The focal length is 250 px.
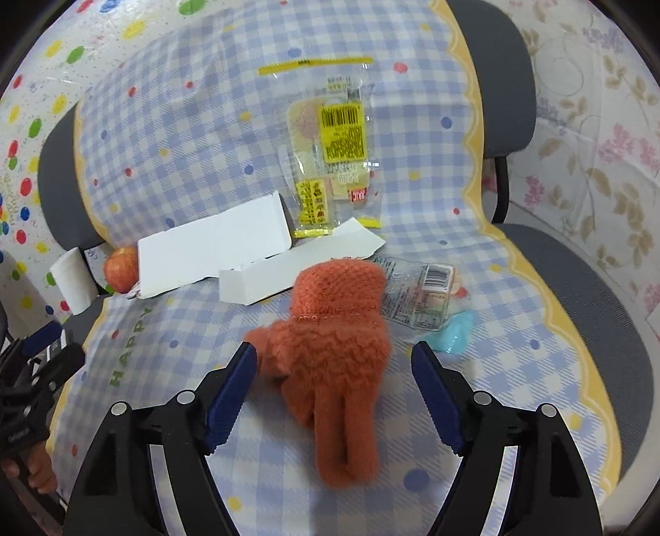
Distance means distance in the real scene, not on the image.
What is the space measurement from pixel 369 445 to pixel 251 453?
7.2cm

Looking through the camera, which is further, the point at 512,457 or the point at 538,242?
the point at 538,242

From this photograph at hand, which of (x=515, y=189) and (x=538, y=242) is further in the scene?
(x=515, y=189)

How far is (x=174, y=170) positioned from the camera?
246 millimetres

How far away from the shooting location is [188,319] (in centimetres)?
22.1

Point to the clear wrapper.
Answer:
(417, 295)

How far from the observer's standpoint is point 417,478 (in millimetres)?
106

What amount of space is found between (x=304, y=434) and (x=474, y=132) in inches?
13.72

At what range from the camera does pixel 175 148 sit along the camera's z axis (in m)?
0.231

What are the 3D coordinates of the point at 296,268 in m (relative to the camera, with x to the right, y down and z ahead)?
(-0.037, -0.012, 0.254)

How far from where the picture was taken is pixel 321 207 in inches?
11.21

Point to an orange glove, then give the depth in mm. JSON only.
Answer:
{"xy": [338, 354], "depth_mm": 132}

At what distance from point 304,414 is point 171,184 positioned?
29.8cm

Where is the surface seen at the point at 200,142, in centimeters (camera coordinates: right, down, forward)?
(-15.5, -16.2, 23.7)

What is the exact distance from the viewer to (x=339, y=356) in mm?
131

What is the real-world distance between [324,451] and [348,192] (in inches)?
10.16

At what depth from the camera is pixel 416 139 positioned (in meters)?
0.251

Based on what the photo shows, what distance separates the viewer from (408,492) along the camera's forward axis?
0.100 metres

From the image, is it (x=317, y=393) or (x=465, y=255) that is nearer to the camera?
(x=317, y=393)
